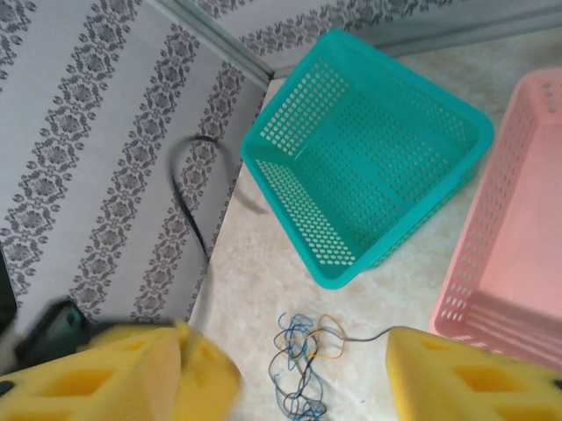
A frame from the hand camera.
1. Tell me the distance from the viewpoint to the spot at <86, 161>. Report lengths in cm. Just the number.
63.5
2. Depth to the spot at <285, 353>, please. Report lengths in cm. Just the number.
56.1
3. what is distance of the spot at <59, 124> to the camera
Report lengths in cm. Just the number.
59.7
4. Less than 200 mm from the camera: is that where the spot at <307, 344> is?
No
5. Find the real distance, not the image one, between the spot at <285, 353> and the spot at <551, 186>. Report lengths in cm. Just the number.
43.1
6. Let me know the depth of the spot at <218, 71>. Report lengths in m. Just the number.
0.789
